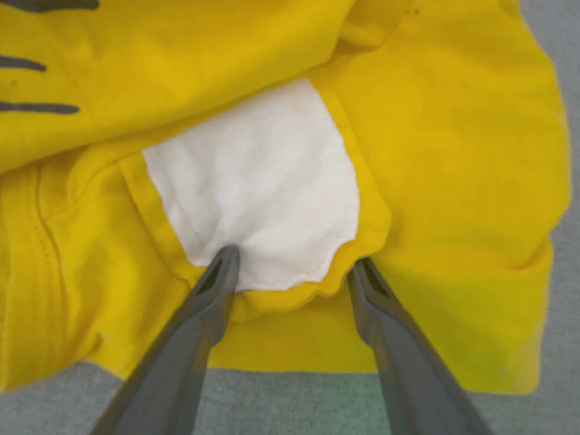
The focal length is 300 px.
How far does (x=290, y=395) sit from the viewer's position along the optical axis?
9.6cm

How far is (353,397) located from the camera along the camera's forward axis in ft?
0.320

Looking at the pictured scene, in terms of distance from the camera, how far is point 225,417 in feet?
0.308

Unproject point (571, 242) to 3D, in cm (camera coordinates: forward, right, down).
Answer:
(12.1, 11.7, 1.1)

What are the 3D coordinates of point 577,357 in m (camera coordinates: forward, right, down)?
(0.115, 0.116, 0.057)

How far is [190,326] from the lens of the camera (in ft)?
0.240

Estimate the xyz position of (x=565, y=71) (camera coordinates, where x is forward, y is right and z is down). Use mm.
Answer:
(134, 130, -69)

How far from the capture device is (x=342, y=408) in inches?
3.82

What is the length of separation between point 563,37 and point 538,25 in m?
0.015

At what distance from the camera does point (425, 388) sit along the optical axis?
6.1cm

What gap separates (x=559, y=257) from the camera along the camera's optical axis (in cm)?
11.9

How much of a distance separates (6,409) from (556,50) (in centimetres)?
25.7

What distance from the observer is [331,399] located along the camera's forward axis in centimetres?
9.7

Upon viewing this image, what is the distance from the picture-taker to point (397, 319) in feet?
0.246
